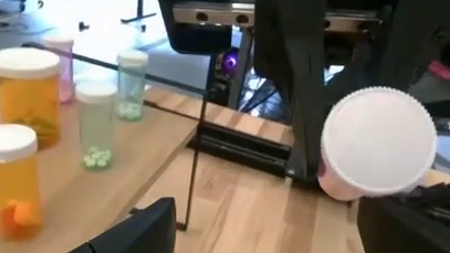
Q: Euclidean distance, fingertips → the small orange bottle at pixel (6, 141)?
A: The separation between the fingertips and the small orange bottle at pixel (6, 141) measures 13.8 cm.
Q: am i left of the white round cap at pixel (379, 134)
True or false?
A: True
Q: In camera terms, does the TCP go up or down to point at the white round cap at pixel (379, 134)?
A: In image space, the end effector points at the white round cap at pixel (379, 134) after moving up.
